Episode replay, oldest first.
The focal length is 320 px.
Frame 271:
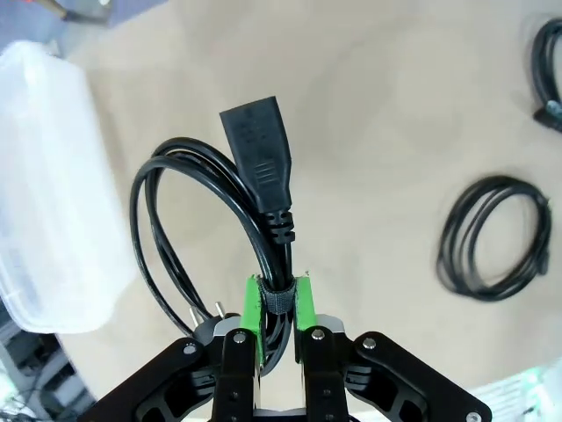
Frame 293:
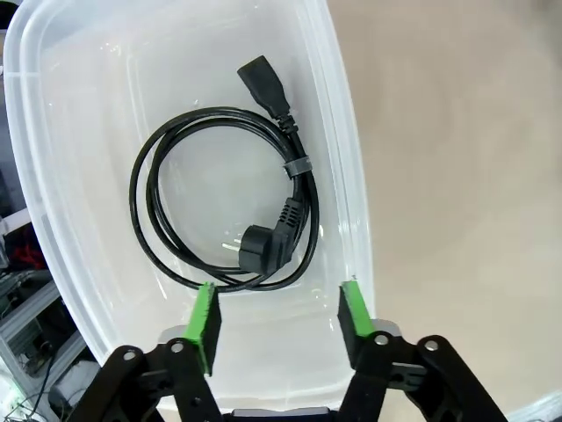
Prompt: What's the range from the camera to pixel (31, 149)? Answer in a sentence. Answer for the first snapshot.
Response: That's 36.1 cm.

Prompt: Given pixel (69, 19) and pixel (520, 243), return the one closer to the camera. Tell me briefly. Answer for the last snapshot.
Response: Looks like pixel (69, 19).

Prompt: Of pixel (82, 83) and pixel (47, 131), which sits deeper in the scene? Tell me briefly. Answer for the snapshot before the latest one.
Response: Probably pixel (82, 83).

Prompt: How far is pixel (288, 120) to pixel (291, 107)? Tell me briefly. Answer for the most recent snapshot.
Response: Roughly 2.3 cm.

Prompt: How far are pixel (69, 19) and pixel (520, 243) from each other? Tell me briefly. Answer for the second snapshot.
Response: Best guess: 45.1 cm.

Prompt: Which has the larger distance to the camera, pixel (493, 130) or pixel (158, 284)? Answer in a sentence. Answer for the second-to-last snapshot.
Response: It would be pixel (158, 284).

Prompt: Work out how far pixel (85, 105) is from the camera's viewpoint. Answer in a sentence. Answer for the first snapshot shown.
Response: The camera is 32.8 cm from pixel (85, 105).

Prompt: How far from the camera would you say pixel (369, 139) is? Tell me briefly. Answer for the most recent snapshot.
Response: 24.9 cm, roughly.

